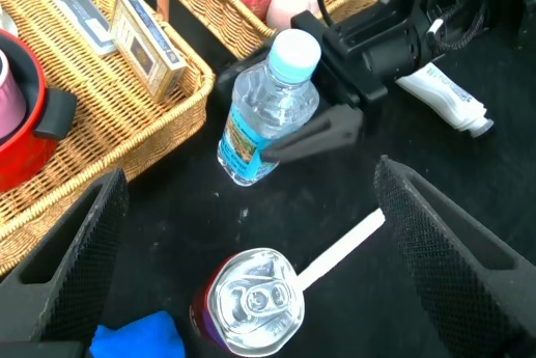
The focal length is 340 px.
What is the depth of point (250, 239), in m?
0.341
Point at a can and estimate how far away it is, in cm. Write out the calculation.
Pixel: (247, 305)
Edge pixels: (218, 344), (289, 262)
Size in the image = √((289 - 218)² + (344 - 262)²) = 108 px
Physical size ≈ 5.7 cm
Distance from the camera = focal length · physical size / size in the image = 340 · 5.7 / 108 = 17.9 cm
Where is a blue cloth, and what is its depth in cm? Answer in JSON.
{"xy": [143, 347], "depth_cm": 24.9}
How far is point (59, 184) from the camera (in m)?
0.322
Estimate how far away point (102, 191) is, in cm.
10.1
